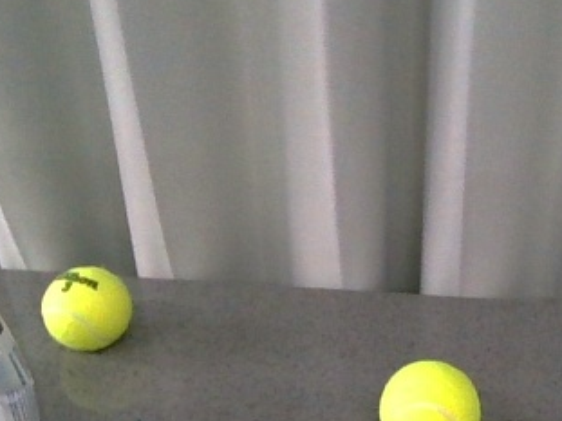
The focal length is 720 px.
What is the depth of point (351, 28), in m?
0.565
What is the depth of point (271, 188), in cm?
68.1
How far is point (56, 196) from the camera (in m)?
0.709
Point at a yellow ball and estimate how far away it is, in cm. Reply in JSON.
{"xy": [429, 402], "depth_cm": 45.9}
